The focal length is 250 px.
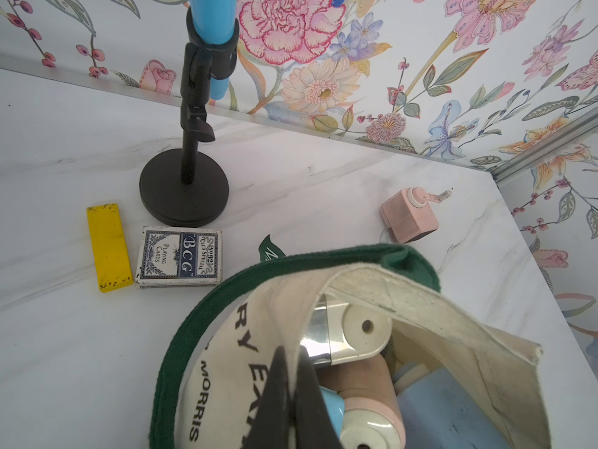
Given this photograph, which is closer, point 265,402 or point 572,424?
point 265,402

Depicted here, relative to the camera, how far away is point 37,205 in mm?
266

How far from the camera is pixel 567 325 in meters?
0.57

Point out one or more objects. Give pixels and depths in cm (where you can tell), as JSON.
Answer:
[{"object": "card deck", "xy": [179, 258], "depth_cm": 28.7}, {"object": "microphone stand", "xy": [184, 190], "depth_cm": 32.1}, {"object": "dark green handle", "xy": [170, 350]}, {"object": "yellow bar", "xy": [107, 247], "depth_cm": 26.8}]

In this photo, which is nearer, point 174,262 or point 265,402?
point 265,402

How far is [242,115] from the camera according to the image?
441 millimetres

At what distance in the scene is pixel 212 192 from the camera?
0.34 metres

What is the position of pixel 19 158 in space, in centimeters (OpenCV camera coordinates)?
(-31.8, -7.0, 27.6)

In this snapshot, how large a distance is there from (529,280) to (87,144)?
86.0 cm

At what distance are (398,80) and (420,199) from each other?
20.5 centimetres

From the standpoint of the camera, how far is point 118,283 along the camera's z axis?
0.853ft

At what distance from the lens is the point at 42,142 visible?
0.29 metres

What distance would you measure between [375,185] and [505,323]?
1.139ft

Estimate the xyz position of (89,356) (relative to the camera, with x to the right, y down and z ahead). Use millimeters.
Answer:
(-200, 118, 237)

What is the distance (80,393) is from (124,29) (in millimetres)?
400

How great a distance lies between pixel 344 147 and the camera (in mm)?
508

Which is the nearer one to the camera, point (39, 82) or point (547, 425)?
point (547, 425)

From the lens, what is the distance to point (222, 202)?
34.1 cm
